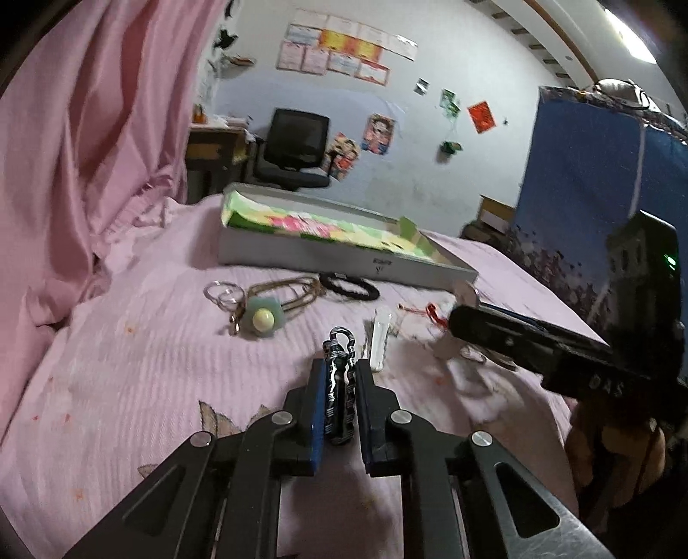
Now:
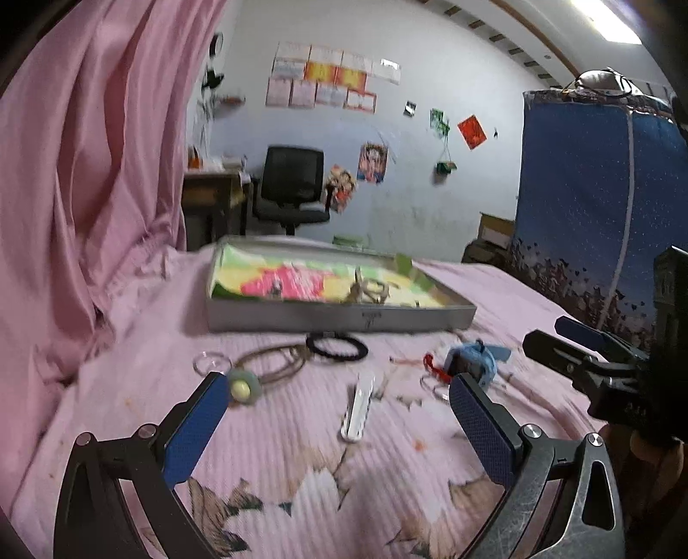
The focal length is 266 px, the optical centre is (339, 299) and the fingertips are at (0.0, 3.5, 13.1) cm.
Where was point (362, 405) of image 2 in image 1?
[381, 338]
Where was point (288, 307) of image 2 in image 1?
[302, 244]
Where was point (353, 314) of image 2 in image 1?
[364, 259]
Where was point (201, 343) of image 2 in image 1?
[211, 274]
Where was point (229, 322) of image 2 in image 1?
[240, 256]
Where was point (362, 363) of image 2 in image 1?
[375, 303]
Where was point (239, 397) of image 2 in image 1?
[261, 326]
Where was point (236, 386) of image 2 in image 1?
[259, 314]
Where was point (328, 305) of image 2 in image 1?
[343, 245]
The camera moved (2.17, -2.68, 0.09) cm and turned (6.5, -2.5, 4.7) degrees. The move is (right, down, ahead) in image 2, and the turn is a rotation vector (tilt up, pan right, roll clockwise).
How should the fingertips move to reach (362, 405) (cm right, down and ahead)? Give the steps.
Match in image 1: (381, 338)
Lens distortion: too large to triangulate
Depth ≈ 16.0 cm
Right of the camera ≈ 1.5 cm
Down from the camera ≈ 6.8 cm
Offset = (right, down, depth) − fingertips = (1.5, 6.8, 16.0) − (0.0, 3.5, 13.1) = (1.5, 3.3, 2.9) cm
Would the fingertips close on that exact spot? no
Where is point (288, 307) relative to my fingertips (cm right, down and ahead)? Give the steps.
Match in image 1: (302, 244)
Lens distortion: small
With the camera's turn undone = (302, 244) rotated by (-6.5, 2.5, -4.7) degrees = (311, 278)
Parallax in y = 278 − 307 = -29 px
Pixels from centre = 278 − 299 = -21 px
Depth = (focal length × move down − pixels from centre × move ahead) / parallax = (266 × (-2.68) − (-21) × 0.09) / (-29) = (-712.88 − (-1.89)) / (-29) = -710.99 / (-29) = 24.5 cm
Right of the camera = (x − centre x) × depth / focal length = (288 − 339) × 24.5 / 266 = -4.7 cm
Down from the camera = (y − centre y) × depth / focal length = (307 − 299) × 24.5 / 266 = 0.7 cm
Offset = (right, down, depth) − fingertips = (-4.7, 0.7, 24.5) − (0.0, 3.5, 13.1) = (-4.7, -2.8, 11.4) cm
Would the fingertips close on that exact spot? no
